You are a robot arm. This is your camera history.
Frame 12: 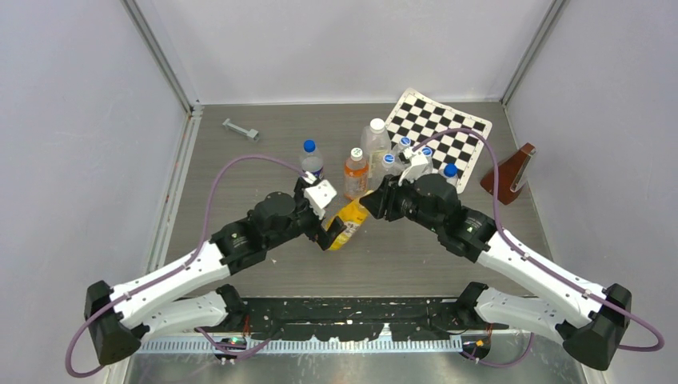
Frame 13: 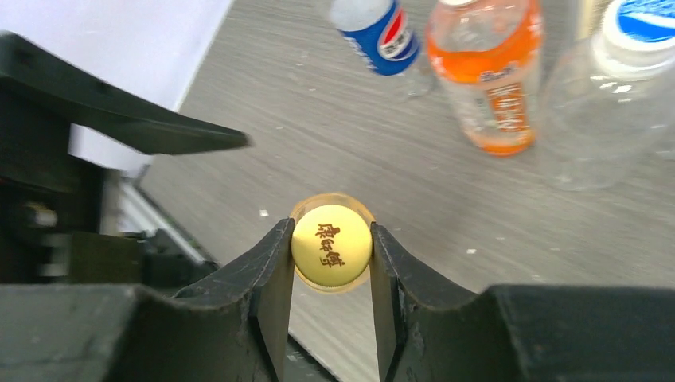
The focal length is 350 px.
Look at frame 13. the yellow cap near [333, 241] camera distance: 5 in
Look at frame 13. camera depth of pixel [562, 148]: 9 in
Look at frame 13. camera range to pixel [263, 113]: 21 in
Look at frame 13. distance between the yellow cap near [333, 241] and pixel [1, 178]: 6 in
